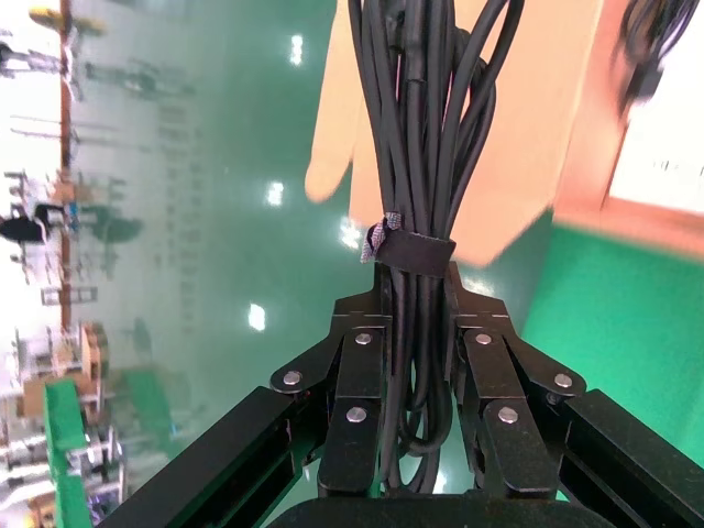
The actual distance between the surface at (431, 319) and the surface at (542, 253) is close to 19.4cm.
distance from the surface at (347, 410) to the surface at (580, 163) is roughly 23.2cm
The difference in camera distance, the surface at (695, 77) minus the surface at (431, 319), is 8.8cm.
Depth-wise, of the surface at (347, 410) and the surface at (569, 265), the nearer is the surface at (347, 410).
In this image, the depth of the surface at (580, 163) is roughly 26.5cm.
The actual distance between the surface at (569, 265) and the surface at (551, 393) is close to 21.5cm.
Of the surface at (551, 393) and the surface at (542, 253), the more distant from the viewpoint is the surface at (542, 253).
